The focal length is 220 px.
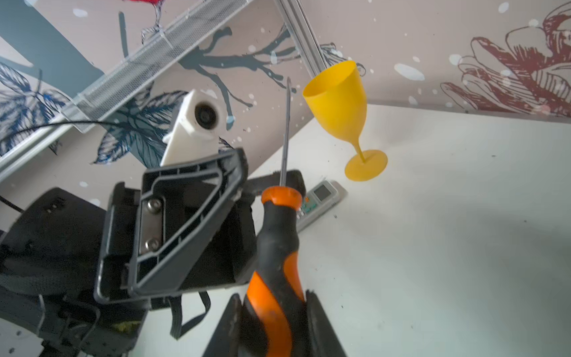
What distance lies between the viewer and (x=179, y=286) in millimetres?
113

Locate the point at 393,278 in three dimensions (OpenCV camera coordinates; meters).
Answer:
(0.123, 0.108, 0.266)

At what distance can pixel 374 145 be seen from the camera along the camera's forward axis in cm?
43.9

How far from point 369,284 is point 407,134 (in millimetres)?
264

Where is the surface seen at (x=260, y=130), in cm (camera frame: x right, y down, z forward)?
(-7.8, -13.6, 67.6)

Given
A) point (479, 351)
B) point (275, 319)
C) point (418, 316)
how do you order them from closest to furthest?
1. point (275, 319)
2. point (479, 351)
3. point (418, 316)

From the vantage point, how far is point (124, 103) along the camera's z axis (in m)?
0.48

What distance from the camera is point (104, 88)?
0.46 metres

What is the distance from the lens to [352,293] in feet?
0.91

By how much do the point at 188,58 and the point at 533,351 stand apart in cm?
69.0

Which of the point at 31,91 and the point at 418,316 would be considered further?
the point at 31,91

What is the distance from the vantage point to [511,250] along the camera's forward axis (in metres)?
0.23

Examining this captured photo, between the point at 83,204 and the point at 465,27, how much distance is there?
51.1 cm

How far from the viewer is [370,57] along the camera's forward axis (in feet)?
1.69

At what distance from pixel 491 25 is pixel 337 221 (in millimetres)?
328

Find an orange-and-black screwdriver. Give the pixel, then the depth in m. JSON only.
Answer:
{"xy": [278, 242], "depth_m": 0.090}

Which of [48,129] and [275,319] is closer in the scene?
[275,319]

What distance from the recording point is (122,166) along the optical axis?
55.4 centimetres

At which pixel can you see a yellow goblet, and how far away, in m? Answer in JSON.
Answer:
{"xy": [337, 100], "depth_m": 0.306}
